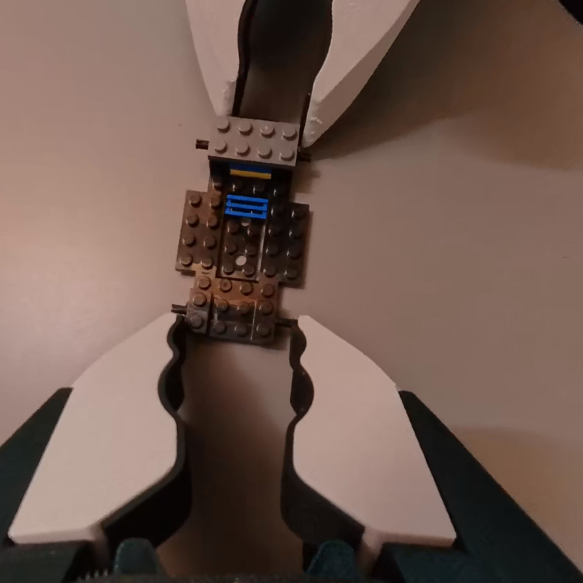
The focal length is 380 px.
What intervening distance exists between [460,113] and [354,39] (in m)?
0.066

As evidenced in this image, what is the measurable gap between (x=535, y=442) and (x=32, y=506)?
164mm

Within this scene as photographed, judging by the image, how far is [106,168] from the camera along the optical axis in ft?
0.513

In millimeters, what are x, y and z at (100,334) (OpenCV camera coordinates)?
(-75, 18, 139)

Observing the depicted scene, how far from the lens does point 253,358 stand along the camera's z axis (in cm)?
14.4

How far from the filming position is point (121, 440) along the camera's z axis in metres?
0.070

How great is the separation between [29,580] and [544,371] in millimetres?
172

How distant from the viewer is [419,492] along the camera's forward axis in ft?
0.223

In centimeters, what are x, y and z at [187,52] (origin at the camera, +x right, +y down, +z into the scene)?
(-4.6, -9.8, 17.4)

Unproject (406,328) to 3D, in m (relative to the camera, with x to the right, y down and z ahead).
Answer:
(0.043, 0.017, 0.154)

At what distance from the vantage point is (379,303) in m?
0.155

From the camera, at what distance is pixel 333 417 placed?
8.3 centimetres

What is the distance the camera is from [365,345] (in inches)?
5.92

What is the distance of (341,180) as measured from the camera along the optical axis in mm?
167

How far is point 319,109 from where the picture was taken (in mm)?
147
